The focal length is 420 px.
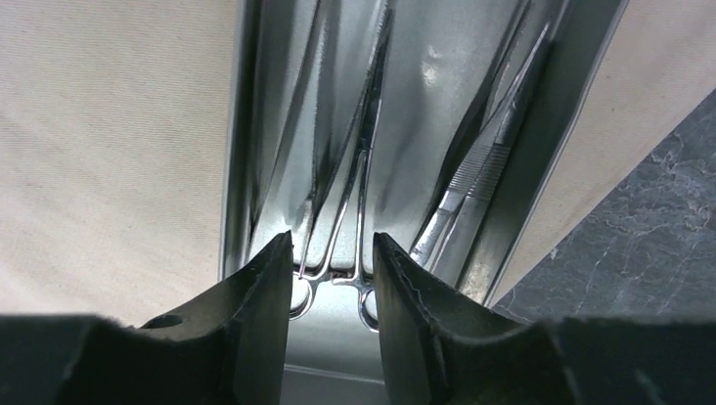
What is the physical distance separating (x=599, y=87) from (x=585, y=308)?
0.099 meters

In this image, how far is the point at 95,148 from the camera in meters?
0.140

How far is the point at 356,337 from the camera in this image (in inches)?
7.42

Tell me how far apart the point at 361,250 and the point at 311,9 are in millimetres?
88

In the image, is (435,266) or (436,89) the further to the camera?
(435,266)

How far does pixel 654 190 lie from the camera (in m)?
0.158

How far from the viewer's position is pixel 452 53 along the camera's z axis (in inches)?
5.08

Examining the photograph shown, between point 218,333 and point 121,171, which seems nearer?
point 218,333

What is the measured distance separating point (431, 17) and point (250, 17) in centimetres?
5.3

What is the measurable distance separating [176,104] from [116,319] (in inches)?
4.14

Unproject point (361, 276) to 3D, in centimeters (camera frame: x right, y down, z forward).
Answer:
(0.1, 3.0, 17.2)

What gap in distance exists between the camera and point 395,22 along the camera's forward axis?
0.406 ft

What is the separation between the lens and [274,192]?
0.151 m

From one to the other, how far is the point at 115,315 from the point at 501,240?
16.3cm

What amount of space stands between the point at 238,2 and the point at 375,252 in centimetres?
9.0

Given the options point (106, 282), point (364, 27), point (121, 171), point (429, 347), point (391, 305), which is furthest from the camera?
point (106, 282)

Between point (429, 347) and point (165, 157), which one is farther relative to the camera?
point (165, 157)

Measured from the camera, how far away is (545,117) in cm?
13.7

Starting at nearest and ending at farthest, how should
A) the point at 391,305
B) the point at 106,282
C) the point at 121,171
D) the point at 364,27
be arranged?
the point at 391,305 < the point at 364,27 < the point at 121,171 < the point at 106,282

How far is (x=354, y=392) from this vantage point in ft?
0.626

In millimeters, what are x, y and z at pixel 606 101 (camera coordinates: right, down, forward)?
(79, -32, 137)

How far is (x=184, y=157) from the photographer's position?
14.3 centimetres

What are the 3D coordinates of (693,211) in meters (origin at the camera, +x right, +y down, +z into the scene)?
(0.125, 0.003, 0.163)
